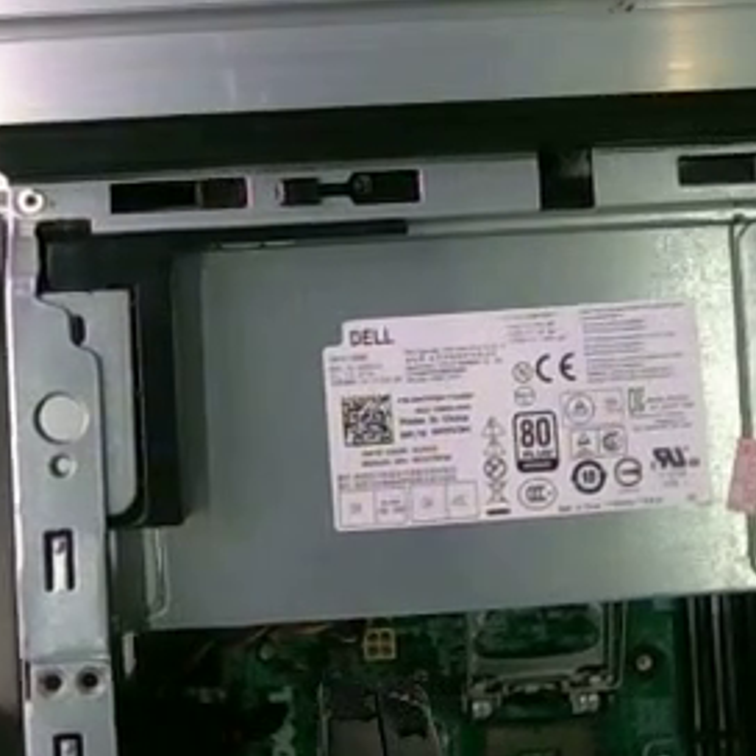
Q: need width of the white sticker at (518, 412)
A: 4.2 cm
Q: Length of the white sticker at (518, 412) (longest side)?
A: 7.6 cm
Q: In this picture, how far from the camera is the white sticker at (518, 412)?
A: 22.3 cm
